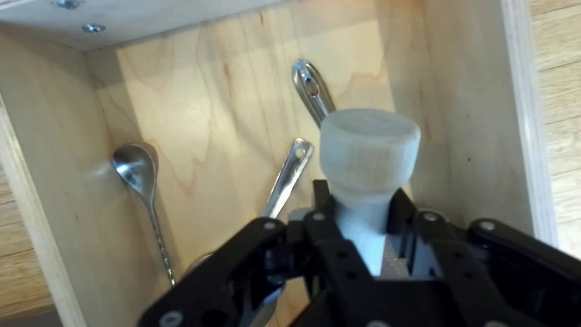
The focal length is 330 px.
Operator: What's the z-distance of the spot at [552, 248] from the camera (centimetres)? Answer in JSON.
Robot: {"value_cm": 10.7}
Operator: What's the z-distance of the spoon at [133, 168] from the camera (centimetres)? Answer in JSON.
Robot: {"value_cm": 24.6}
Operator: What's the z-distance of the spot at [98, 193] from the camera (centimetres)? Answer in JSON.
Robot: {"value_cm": 22.3}
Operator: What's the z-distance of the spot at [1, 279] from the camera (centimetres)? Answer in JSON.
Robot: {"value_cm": 87.9}
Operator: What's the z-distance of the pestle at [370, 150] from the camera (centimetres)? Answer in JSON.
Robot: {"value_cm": 12.8}
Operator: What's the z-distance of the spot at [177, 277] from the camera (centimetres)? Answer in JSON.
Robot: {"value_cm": 27.3}
